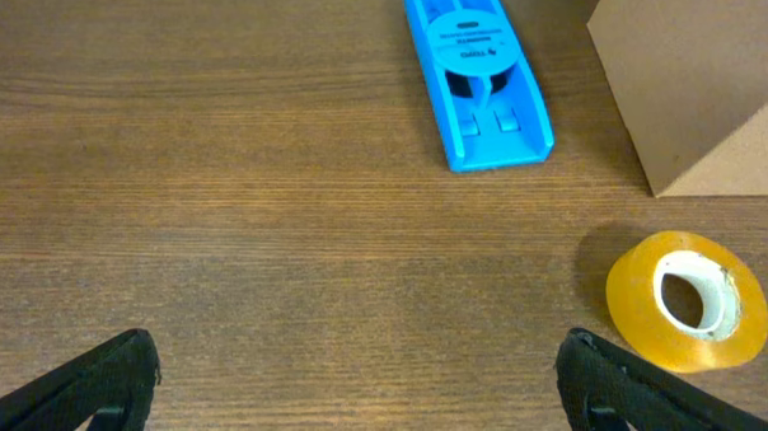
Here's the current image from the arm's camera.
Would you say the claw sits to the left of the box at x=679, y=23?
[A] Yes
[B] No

[A]

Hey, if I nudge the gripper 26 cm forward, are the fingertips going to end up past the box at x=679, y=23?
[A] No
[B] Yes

[B]

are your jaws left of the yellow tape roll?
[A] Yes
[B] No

[A]

